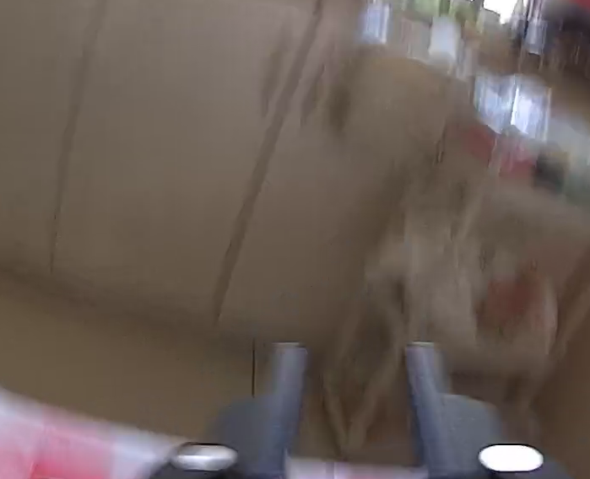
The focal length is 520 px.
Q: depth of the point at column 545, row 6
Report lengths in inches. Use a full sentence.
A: From the lens, the point at column 545, row 6 is about 42.6 in away.
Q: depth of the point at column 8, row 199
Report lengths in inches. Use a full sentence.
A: From the lens, the point at column 8, row 199 is about 38.2 in away.
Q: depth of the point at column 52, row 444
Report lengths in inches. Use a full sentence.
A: From the lens, the point at column 52, row 444 is about 12.6 in away.
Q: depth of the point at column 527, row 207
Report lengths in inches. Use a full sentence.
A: From the lens, the point at column 527, row 207 is about 27.4 in away.
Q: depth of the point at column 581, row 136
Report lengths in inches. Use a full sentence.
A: From the lens, the point at column 581, row 136 is about 27.0 in away.
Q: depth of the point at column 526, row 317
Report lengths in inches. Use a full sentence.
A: From the lens, the point at column 526, row 317 is about 35.6 in away.
